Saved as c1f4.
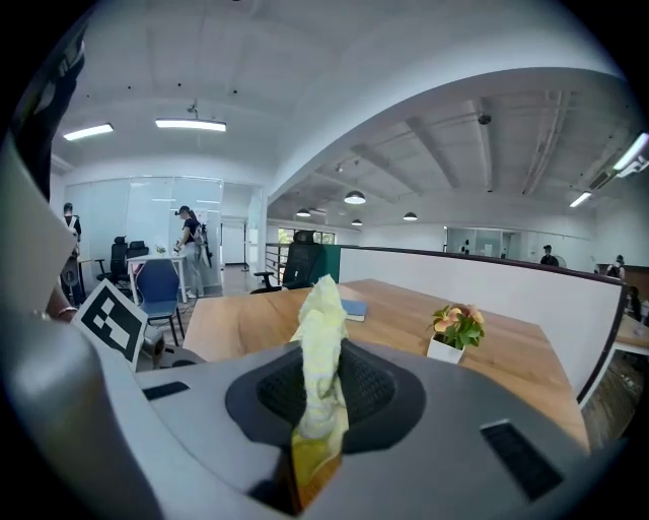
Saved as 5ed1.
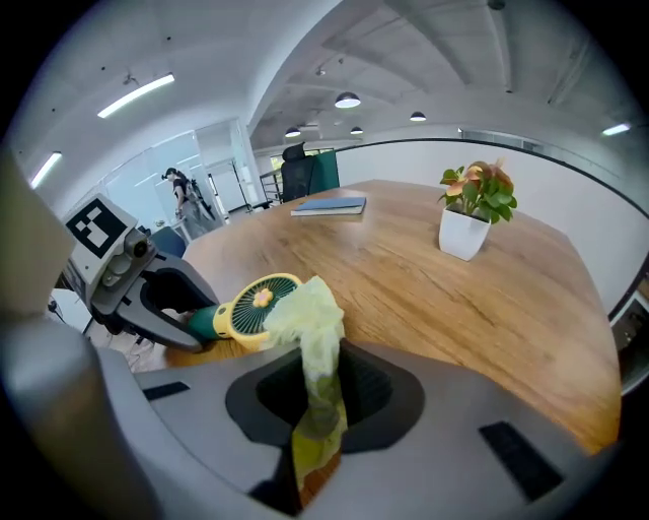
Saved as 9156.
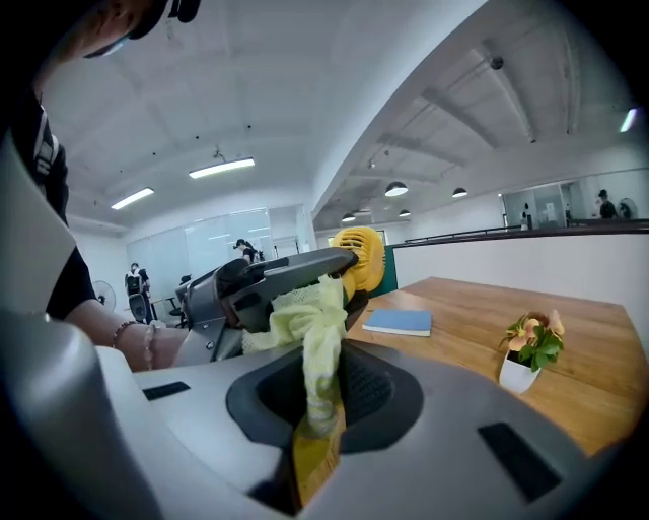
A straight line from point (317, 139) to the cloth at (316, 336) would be 3.5 m long.
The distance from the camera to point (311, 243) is 4.1 m.
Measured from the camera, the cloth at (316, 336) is 0.1 m away.
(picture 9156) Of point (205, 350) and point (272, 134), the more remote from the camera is point (272, 134).
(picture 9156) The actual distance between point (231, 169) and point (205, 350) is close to 4.5 m.
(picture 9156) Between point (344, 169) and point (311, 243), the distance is 2.2 m.
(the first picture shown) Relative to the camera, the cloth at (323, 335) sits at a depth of 0.1 m.
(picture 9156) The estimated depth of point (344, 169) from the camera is 2.1 m.
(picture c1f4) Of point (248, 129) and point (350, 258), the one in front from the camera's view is point (350, 258).
